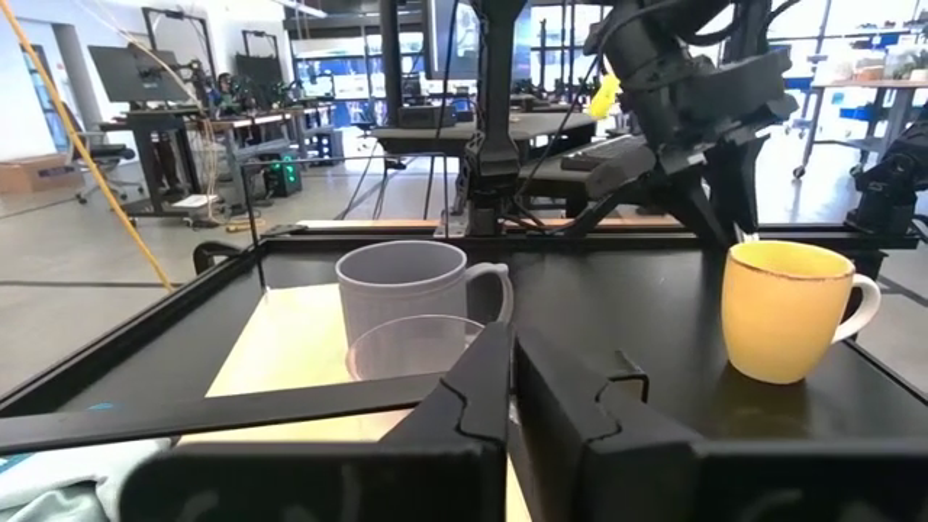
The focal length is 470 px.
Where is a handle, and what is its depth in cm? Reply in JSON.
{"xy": [859, 319], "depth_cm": 39.2}
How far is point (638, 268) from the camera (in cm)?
65.4
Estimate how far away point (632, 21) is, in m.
0.362
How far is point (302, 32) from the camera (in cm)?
488.9
